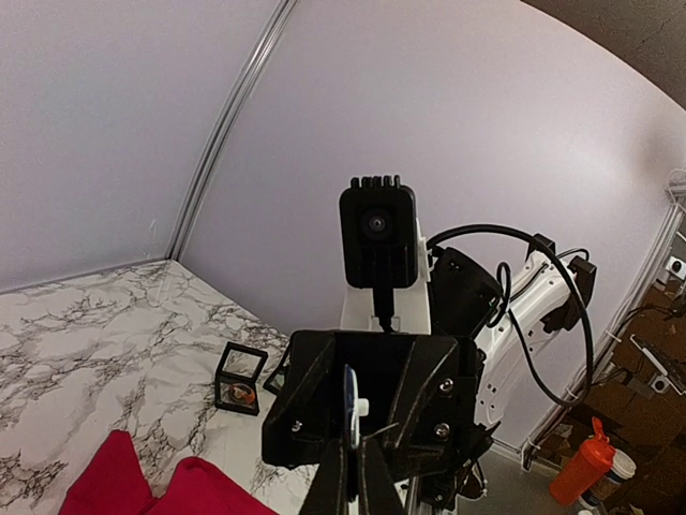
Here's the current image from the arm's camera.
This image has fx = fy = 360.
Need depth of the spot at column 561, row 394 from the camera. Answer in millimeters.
I'd say 709 mm.

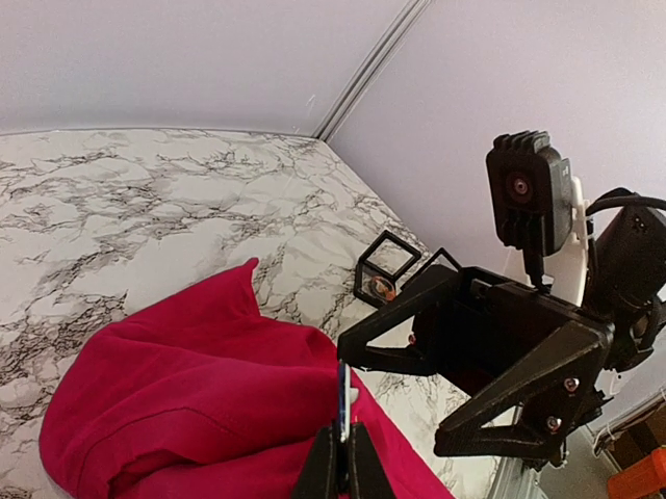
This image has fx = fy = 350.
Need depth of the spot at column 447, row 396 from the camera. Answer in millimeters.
I'd say 440 mm.

